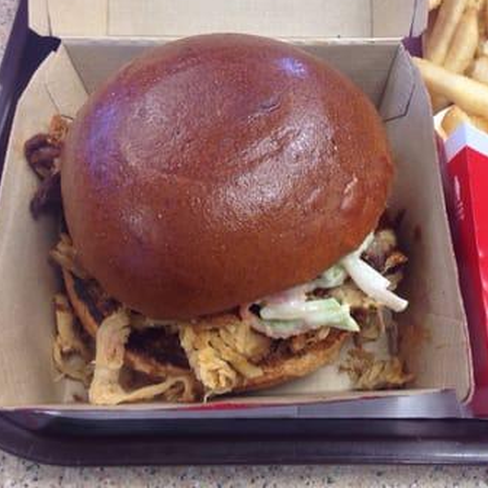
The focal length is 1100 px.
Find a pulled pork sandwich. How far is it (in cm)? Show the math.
Pixel: (218, 224)
Edge pixels: (116, 401), (317, 58)
Size in pixels = sqrt((317 - 116)^2 + (401 - 58)^2) = 398 px
Real size ≈ 11.0 cm
Depth = focal length * real size / size in pixels = 1100 * 11.0 / 398 = 30.4 cm
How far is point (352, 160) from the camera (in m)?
0.308
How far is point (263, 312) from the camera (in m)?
0.316
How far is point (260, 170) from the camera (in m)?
0.294
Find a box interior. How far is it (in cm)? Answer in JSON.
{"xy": [32, 275], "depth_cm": 33.2}
